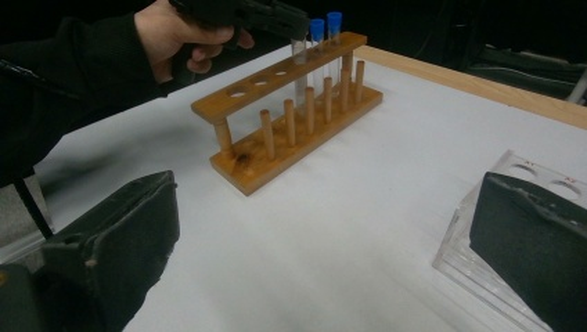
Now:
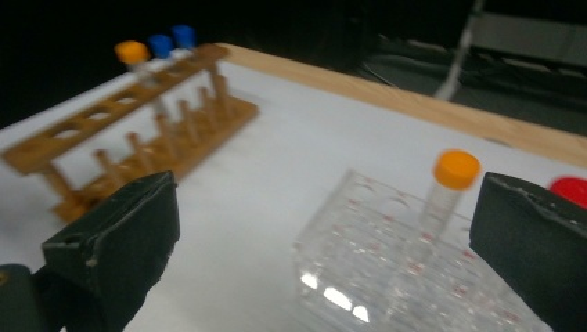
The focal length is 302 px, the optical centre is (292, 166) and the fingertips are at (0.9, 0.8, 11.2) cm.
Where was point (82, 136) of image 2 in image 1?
[248, 98]
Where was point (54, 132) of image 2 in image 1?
[232, 92]
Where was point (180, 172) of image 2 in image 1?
[314, 143]
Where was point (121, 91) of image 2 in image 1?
[280, 65]
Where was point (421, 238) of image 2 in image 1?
out of view
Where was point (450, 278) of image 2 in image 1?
out of view
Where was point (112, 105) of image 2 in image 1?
[272, 76]
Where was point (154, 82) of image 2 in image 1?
[304, 60]
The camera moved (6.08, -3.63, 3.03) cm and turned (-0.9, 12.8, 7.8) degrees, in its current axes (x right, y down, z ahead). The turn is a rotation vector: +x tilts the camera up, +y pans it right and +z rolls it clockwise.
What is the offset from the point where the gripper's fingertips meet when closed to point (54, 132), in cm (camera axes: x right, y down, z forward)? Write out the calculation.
Match in image 1: (232, 92)
Lens distortion: small
Corrected for the turn = (232, 92) rotated by (0.9, -12.8, -7.8) degrees = (146, 95)
Disparity in x = 146 - 54 = 92 px
Pixels from centre = 146 - 292 = -146 px
Depth = (focal length * move right - pixels from centre * move ahead) / disparity = (302 * 6.08 - (-146) * 3.03) / 92 = (1836.16 - (-442.38)) / 92 = 2278.54 / 92 = 24.8 cm
Right of the camera ~ -19.8 cm
Down from the camera ~ -2.9 cm
Offset = (right, down, depth) - fingertips = (-19.8, -2.9, 24.8) - (0.9, 0.8, 11.2) = (-20.7, -3.7, 13.6) cm
If I closed now, would that point be between the fingertips? no
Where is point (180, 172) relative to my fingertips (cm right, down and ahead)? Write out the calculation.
Match in image 1: (314, 143)
Lens distortion: small
Corrected for the turn = (314, 143) rotated by (0.9, -12.8, -7.8) degrees = (243, 140)
Disparity in x = 243 - 180 = 63 px
Pixels from centre = 243 - 292 = -49 px
Depth = (focal length * move right - pixels from centre * move ahead) / disparity = (302 * 6.08 - (-49) * 3.03) / 63 = (1836.16 - (-148.47)) / 63 = 1984.63 / 63 = 31.5 cm
Right of the camera = (x - centre x) * depth / focal length = (180 - 292) * 31.5 / 302 = -11.7 cm
Down from the camera = (y - centre y) * depth / focal length = (172 - 166) * 31.5 / 302 = 0.6 cm
Offset = (right, down, depth) - fingertips = (-11.7, 0.6, 31.5) - (0.9, 0.8, 11.2) = (-12.6, -0.2, 20.3) cm
If I closed now, would that point be between the fingertips? no
